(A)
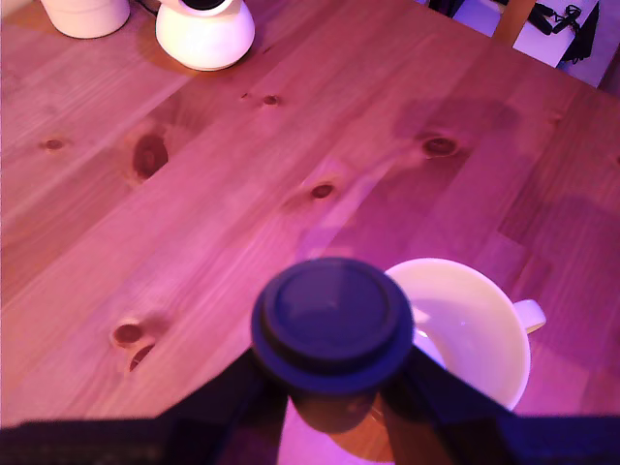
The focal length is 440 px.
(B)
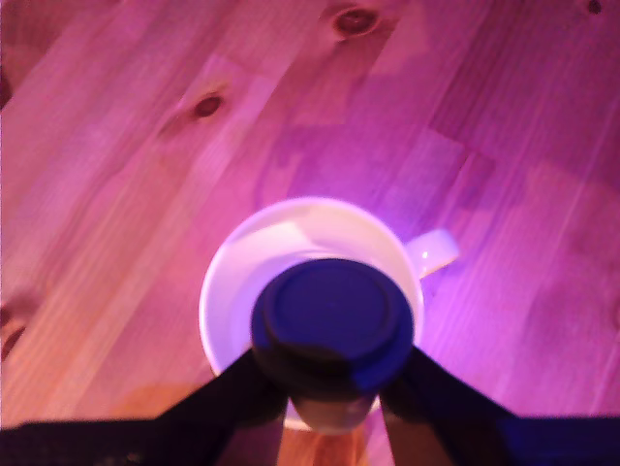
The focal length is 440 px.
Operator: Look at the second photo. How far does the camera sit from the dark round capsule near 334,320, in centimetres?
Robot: 8.2
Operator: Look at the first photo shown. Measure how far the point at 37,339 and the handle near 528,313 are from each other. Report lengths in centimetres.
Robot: 27.8
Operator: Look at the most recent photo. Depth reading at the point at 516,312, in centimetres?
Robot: 23.0
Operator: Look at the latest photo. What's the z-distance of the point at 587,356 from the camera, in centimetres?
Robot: 22.4
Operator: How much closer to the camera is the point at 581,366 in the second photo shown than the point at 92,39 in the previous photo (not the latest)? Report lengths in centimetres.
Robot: 16.9
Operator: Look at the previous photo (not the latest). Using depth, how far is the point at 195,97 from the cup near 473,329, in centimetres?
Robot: 27.8
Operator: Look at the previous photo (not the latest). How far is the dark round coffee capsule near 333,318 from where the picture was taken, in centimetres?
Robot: 8.3
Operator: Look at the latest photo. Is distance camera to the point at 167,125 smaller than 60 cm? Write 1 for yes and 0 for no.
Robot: 1
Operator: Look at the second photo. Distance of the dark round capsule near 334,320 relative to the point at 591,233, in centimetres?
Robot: 21.7
